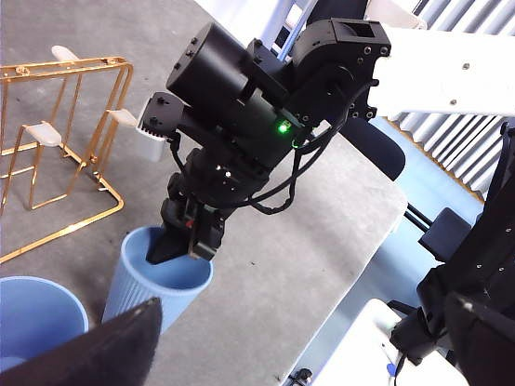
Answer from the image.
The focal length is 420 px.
Scanning this image left to right, as in English, would you reach the blue cup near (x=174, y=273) before or after the centre?
before
If the gripper must avoid moving toward the blue cup, should it shift right or left in the camera image?
right
Pushing the gold rack near (x=75, y=69) leftward: does that bring it nearer the image centre?
no
